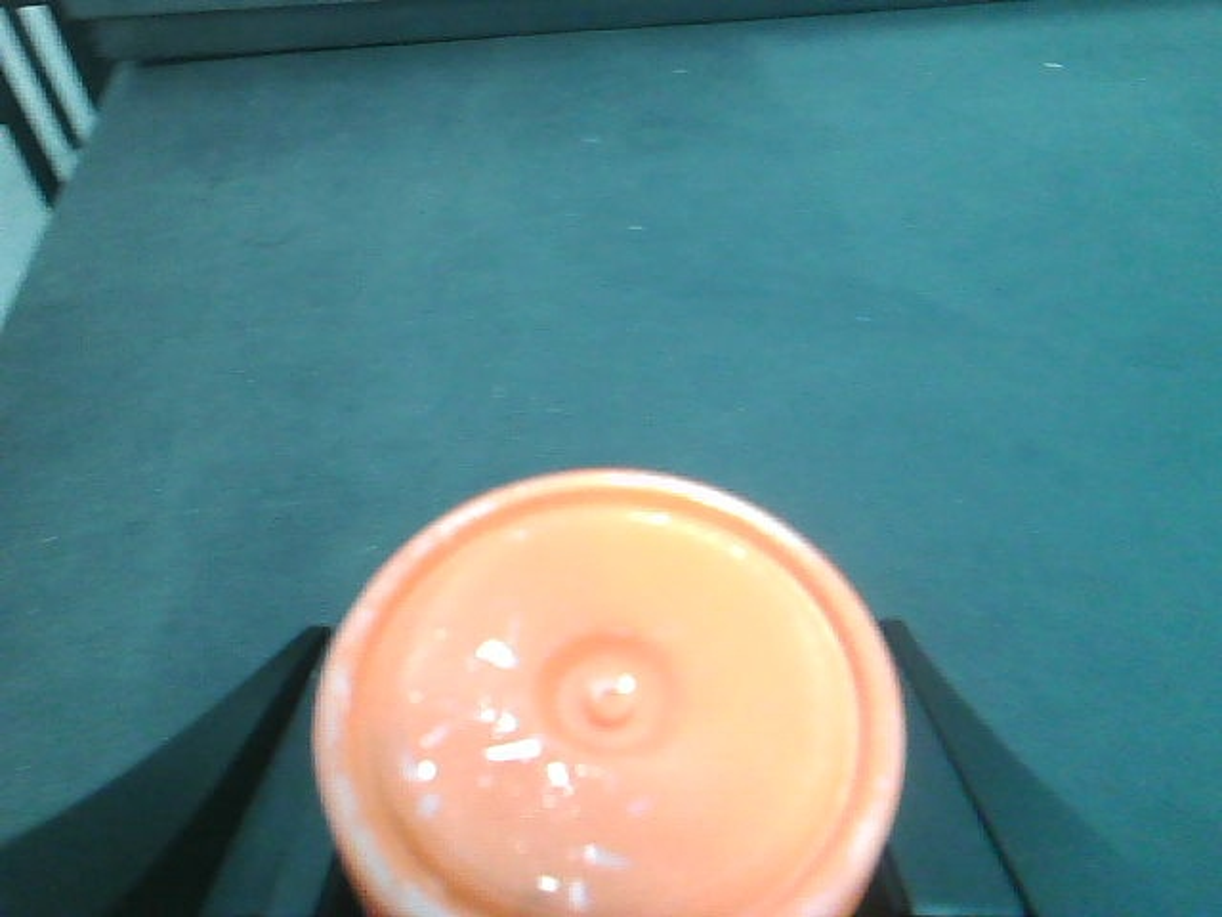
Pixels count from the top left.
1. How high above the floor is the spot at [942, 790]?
12.5 inches
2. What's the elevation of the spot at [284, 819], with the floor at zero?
12.1 inches
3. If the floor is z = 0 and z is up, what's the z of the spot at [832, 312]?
0.0 inches
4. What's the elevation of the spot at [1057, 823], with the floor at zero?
12.7 inches
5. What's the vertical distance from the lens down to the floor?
16.2 inches
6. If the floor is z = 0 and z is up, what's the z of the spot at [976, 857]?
12.7 inches
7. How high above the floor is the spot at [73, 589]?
0.0 inches
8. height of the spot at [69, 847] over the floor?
13.1 inches
